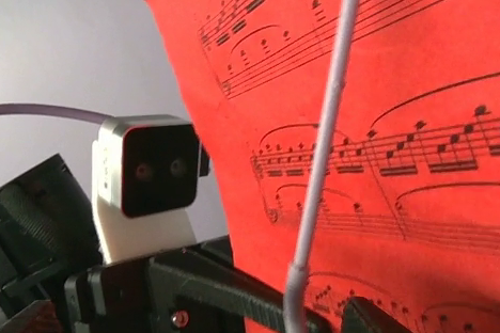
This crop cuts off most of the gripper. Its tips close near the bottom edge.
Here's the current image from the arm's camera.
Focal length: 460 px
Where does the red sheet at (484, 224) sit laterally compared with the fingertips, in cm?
Looks like 5.2 centimetres to the right.
